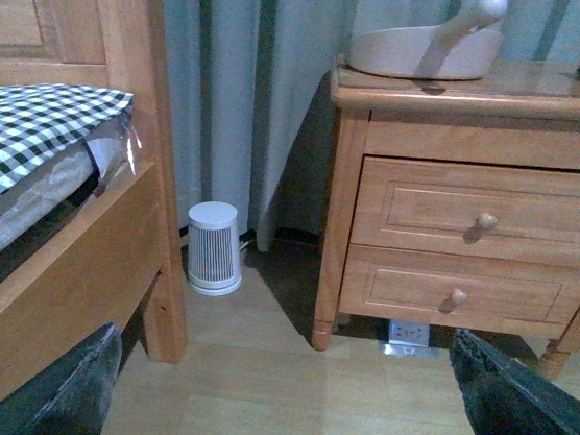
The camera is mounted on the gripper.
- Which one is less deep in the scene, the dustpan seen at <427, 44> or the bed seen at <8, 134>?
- Closer: the bed
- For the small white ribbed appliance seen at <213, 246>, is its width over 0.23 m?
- no
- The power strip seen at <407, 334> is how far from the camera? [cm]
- Approximately 79.6 cm.
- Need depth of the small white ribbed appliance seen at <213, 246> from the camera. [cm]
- 94.1 cm.
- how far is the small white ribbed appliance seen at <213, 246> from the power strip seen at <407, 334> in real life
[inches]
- Around 17.5 in.
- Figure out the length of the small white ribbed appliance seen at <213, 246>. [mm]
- That's around 222 mm.
